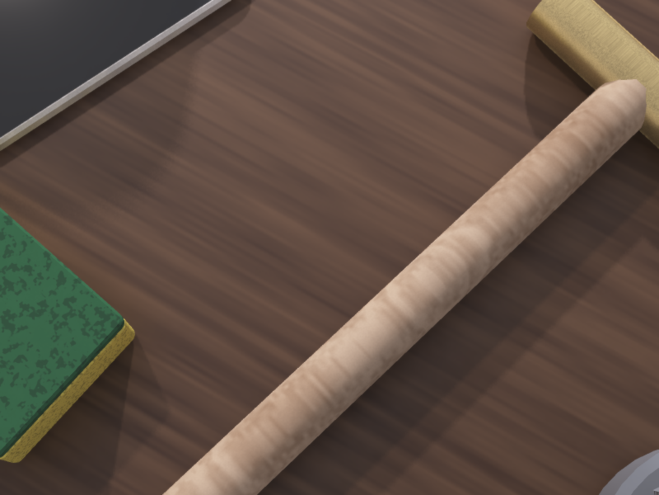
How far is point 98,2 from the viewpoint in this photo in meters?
0.476

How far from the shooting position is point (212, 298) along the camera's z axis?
44.9 cm

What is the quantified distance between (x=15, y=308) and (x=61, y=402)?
0.041 m

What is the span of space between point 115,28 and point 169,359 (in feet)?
0.485

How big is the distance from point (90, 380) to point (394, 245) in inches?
5.39

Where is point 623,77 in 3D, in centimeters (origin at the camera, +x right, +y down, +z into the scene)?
(12.3, -7.1, 45.1)

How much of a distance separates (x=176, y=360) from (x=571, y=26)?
0.712ft

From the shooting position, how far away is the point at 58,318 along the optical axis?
414 mm

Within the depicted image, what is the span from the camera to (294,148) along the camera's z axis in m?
0.467

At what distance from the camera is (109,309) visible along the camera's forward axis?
0.415m

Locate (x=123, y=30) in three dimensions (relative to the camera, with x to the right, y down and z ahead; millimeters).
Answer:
(-90, -95, 472)

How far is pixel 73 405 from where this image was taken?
43.7 centimetres

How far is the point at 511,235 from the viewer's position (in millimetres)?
434

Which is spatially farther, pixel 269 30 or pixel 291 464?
pixel 269 30

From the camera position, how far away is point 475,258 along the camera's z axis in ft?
1.410

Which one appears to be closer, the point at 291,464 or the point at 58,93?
the point at 291,464

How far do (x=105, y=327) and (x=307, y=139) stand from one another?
12.2cm

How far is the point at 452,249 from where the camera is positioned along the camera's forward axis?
0.430 m

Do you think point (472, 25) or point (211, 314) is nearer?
point (211, 314)

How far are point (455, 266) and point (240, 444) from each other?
10.9 cm

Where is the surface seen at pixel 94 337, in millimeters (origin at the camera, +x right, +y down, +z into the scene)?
(-90, 34, 412)
